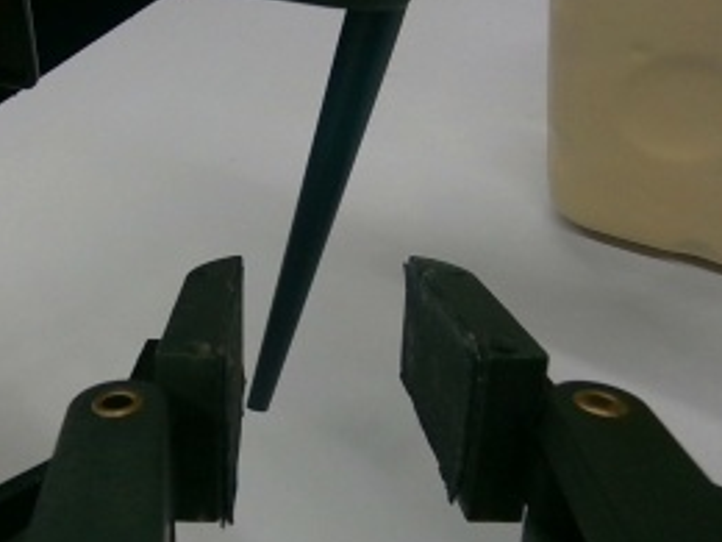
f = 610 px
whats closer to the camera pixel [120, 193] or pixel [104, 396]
It's pixel [104, 396].

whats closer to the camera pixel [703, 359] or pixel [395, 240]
It's pixel [703, 359].

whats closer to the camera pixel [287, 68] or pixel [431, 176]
It's pixel [431, 176].

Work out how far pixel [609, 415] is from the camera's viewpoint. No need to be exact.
It's 7 centimetres away.

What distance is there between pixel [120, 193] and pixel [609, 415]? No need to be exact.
Looks like 30 centimetres.

